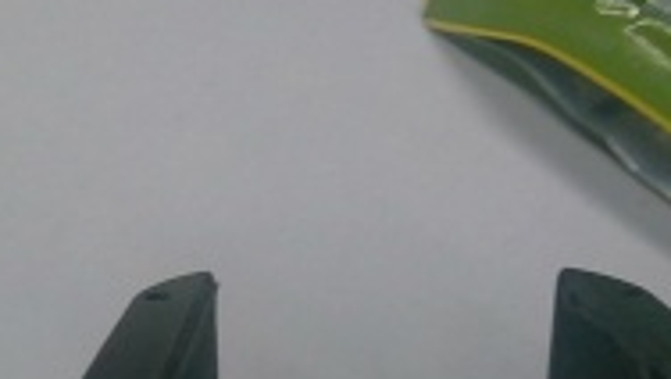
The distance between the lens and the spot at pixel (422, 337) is 14.9 centimeters.
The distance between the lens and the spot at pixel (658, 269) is 15.7 centimeters.
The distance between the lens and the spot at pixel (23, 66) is 21.0 centimeters.
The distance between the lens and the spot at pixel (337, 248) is 16.5 centimeters.
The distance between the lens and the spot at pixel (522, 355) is 14.6 centimeters.
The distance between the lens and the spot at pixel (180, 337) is 8.3 centimeters.
